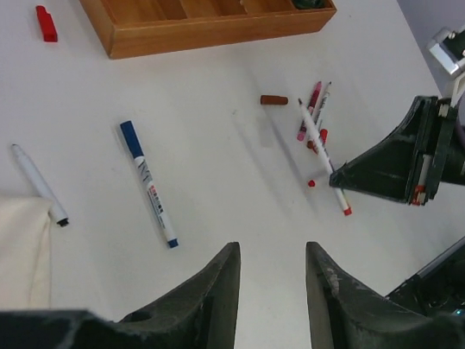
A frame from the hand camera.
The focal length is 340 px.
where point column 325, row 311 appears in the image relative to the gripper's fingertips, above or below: Below.
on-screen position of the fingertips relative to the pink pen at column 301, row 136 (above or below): Below.
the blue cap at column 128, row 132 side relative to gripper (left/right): Left.
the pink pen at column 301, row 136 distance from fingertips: 13.3 inches.
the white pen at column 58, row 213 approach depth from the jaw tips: 4.1 inches.
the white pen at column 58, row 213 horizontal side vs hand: Left.
